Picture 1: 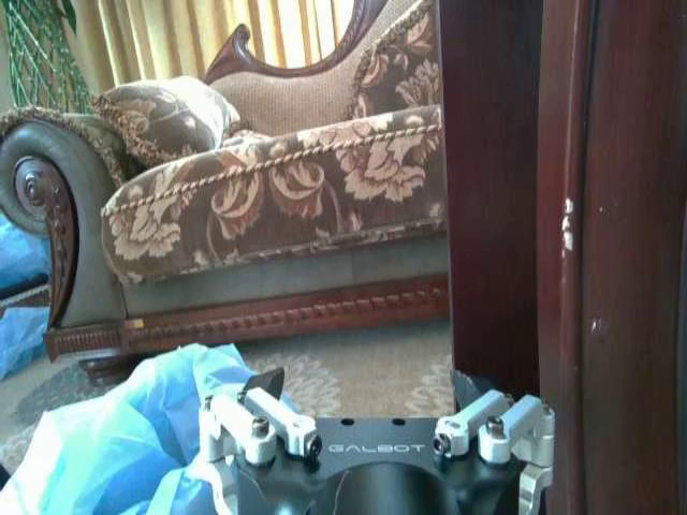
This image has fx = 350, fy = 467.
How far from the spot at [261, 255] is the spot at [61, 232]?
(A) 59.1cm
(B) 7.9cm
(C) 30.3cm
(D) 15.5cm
(A)
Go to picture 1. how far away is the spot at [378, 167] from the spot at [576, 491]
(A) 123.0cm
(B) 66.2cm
(B)
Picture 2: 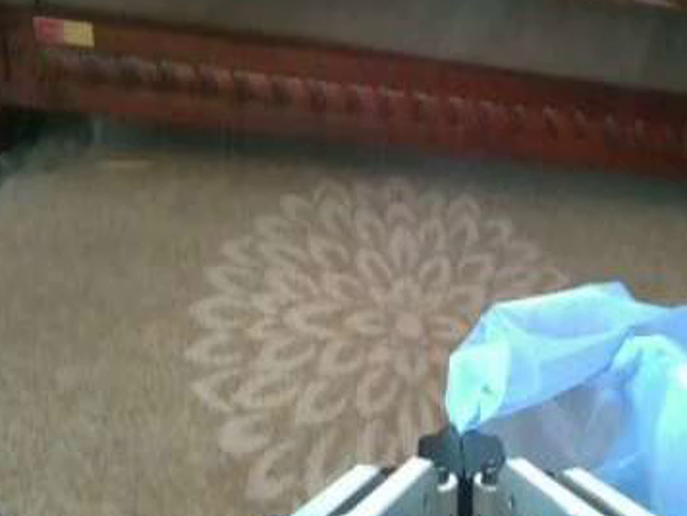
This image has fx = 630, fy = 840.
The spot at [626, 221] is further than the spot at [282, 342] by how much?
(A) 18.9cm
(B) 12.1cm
(A)
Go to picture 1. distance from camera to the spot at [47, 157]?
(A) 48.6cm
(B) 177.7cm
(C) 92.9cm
(C)
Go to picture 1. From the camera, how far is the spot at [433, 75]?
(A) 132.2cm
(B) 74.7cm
(A)
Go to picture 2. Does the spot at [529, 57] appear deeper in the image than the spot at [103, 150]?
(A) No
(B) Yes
(A)
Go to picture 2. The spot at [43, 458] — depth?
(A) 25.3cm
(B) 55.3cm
(B)
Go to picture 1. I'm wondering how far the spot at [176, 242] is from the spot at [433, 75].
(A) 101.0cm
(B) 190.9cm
(A)
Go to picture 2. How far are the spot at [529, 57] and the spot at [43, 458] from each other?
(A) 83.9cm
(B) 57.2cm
(B)
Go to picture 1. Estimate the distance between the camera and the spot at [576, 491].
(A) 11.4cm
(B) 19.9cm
(B)
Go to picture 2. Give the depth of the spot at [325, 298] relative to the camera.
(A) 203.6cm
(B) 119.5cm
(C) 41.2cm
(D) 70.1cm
(D)
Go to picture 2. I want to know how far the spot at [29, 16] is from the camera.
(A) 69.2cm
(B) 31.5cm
(A)
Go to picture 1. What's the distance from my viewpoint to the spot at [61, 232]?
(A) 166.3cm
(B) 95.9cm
(B)
